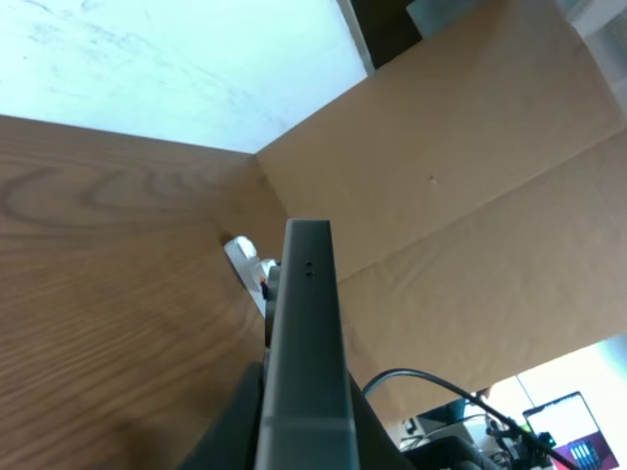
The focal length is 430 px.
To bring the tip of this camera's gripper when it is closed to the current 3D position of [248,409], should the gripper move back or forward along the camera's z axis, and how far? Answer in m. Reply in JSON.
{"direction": "back", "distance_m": 0.025}

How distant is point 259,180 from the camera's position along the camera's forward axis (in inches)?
42.59

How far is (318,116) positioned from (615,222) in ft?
2.381

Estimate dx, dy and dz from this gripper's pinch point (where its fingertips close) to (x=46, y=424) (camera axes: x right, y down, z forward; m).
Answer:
(-0.200, 0.112, 0.219)

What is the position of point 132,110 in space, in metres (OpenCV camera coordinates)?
(-0.250, -0.173, 0.576)

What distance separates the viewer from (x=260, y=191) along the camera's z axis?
1051 mm

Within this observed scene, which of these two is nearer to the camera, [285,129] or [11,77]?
[11,77]

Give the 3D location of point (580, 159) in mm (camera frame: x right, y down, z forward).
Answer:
(588, -166, 950)

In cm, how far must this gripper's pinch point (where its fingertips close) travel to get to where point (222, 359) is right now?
49.4

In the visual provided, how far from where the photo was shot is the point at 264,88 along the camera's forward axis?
764 mm

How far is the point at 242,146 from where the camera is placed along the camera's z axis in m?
1.037

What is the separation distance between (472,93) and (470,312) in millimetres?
525

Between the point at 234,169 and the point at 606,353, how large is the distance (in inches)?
138.64

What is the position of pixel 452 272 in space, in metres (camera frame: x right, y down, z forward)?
(0.343, 0.092, 1.063)

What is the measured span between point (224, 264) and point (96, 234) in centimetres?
25.3

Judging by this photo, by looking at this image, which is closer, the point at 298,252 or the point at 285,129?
the point at 298,252

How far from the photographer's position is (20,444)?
0.956ft

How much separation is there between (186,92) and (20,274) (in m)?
0.359

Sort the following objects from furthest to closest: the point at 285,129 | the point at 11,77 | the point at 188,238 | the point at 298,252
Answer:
the point at 285,129 → the point at 188,238 → the point at 11,77 → the point at 298,252

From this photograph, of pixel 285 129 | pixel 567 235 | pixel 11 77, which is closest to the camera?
pixel 11 77

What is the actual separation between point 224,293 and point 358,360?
51.4cm

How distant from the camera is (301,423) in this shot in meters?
0.067

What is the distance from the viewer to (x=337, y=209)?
1.115 meters

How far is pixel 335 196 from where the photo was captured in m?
1.112

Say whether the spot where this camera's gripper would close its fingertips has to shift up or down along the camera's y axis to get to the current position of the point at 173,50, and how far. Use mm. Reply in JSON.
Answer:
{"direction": "up", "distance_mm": 253}

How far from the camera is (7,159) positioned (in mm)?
408

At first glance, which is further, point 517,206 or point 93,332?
point 517,206
